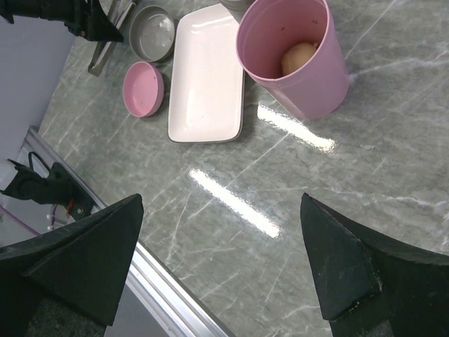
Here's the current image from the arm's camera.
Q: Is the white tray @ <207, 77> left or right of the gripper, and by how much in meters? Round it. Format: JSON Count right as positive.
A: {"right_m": -0.04}
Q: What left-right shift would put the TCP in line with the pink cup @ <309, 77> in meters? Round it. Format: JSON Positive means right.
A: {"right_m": 0.09}
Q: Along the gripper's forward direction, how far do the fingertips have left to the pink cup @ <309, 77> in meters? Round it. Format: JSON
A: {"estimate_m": 0.18}
